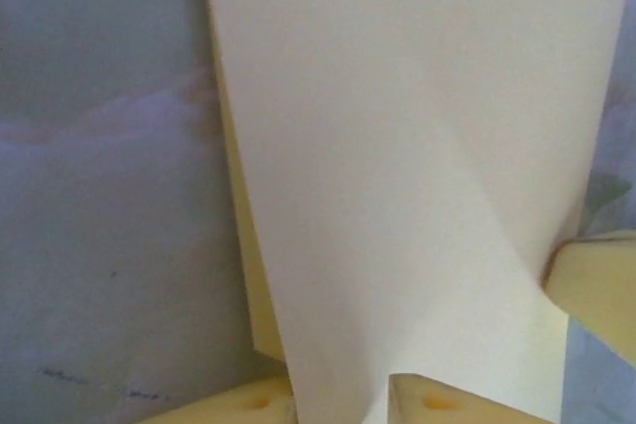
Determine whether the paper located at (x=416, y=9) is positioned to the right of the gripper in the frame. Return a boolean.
true

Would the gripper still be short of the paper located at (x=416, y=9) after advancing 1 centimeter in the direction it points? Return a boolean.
true

